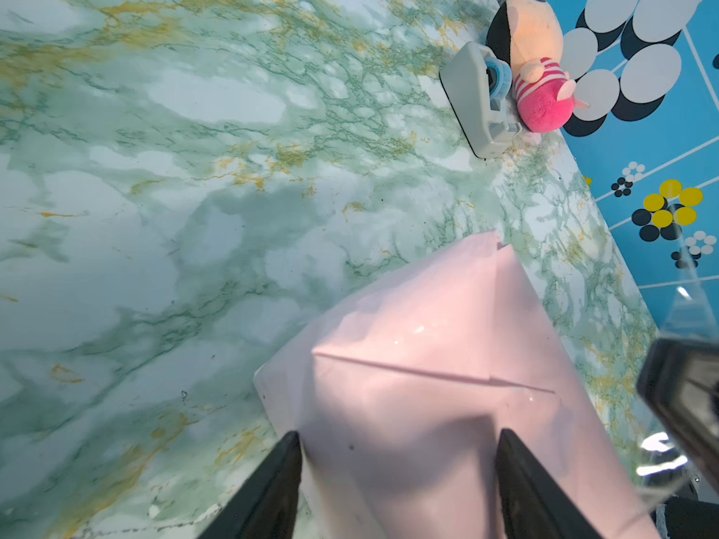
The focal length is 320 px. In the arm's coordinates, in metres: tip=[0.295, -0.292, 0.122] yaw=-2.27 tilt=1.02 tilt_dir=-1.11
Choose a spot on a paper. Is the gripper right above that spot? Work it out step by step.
Paper: at (439, 368)
Where the gripper would land: (393, 448)
Offset right in the image: about 0.004 m
Offset up in the image: about 0.019 m
Image right, in the arm's axes = (cos(yaw), sin(yaw)) = (cos(-2.27), sin(-2.27)) = (-0.644, -0.765)
Image up, in the arm's axes = (-sin(yaw), cos(yaw)) = (0.765, -0.644)
Move = offset right * image right + offset up * image up = 0.004 * (-0.644, -0.765) + 0.019 * (0.765, -0.644) = (0.012, -0.015) m
New position = tip + move = (0.295, -0.292) + (0.012, -0.015) = (0.307, -0.307) m
Distance to move = sqrt(0.012^2 + (-0.015)^2) = 0.019 m
Lined up (within 0.02 m)? 0.019 < 0.02, so yes
